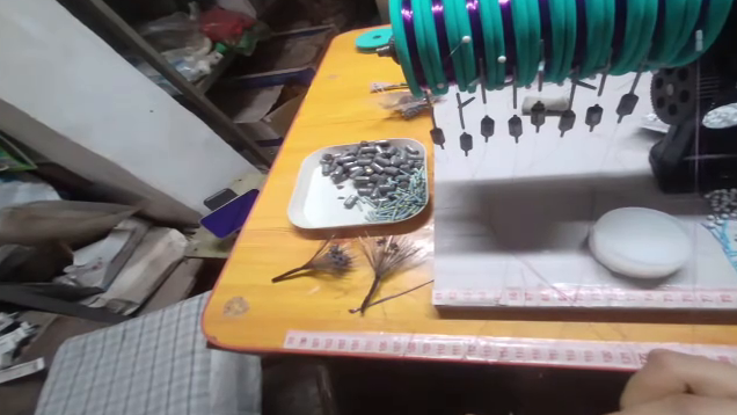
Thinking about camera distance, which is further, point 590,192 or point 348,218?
point 348,218

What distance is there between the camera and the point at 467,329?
0.262 m

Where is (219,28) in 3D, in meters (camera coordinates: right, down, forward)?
(-0.451, -0.724, 1.071)

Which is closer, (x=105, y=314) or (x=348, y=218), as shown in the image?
(x=348, y=218)

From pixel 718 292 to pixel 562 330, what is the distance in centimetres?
9.9

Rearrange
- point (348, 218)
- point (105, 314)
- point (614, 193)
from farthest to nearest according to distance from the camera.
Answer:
point (105, 314) > point (348, 218) > point (614, 193)

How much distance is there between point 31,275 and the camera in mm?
931

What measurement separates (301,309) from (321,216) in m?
0.110

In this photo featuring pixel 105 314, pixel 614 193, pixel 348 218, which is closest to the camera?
pixel 614 193

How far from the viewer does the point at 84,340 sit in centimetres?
61.6

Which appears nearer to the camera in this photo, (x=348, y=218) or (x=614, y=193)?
(x=614, y=193)

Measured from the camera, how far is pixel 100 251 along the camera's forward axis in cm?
89.9

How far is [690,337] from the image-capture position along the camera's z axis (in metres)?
0.226

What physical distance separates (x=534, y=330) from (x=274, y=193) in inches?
11.54

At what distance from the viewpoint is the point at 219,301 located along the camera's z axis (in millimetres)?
344

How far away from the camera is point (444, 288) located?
27.2 cm

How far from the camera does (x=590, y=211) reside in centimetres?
27.7

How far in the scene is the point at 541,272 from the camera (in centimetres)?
25.9

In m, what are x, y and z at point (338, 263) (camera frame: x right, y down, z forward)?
(-0.024, 0.058, 0.313)

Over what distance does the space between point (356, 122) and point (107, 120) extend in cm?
61.9

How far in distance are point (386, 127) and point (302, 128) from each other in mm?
119

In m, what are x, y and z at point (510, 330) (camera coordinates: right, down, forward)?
(0.094, 0.105, 0.252)

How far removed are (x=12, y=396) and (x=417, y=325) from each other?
2.812 ft
